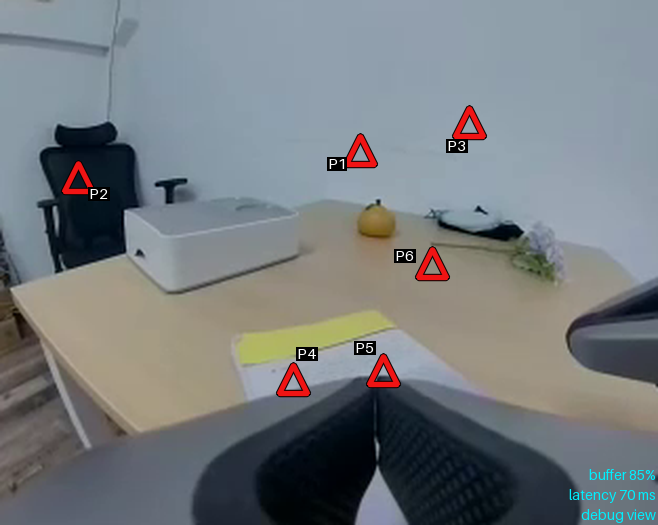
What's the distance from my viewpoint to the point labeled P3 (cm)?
I'd estimate 88.0 cm.
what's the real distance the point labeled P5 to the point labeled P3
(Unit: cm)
Roughly 88.6 cm.
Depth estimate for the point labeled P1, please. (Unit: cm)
Around 107.8 cm.
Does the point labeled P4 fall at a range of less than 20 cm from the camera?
No
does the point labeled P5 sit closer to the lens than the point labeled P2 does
Yes
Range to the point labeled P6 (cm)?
The camera is 62.8 cm from the point labeled P6.
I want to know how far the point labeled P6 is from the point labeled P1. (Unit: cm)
About 61.4 cm apart.
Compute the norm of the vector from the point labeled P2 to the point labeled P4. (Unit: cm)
Somewhere around 181.4 cm.
